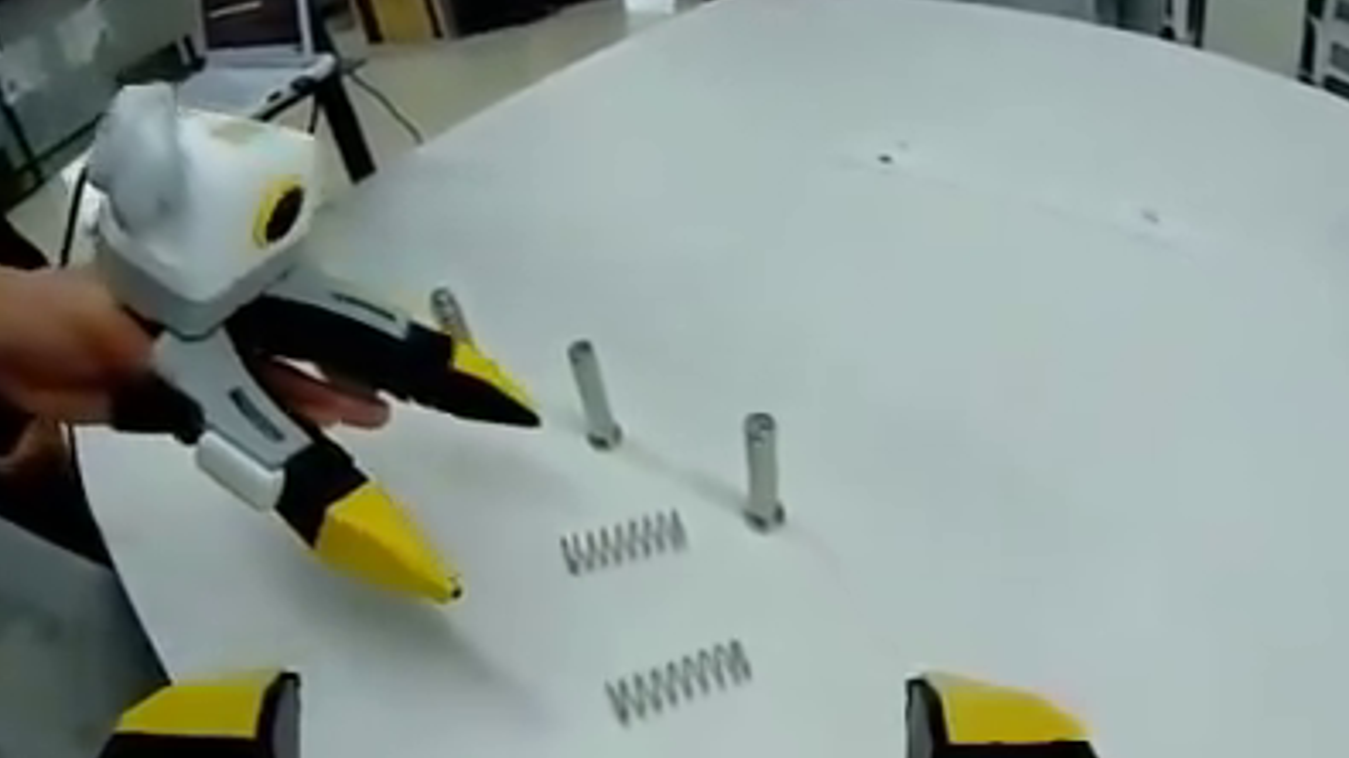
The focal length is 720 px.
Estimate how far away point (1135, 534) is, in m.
0.238
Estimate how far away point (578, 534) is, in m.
0.315
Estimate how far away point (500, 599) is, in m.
0.297
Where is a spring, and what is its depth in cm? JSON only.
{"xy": [623, 544], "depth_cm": 30.5}
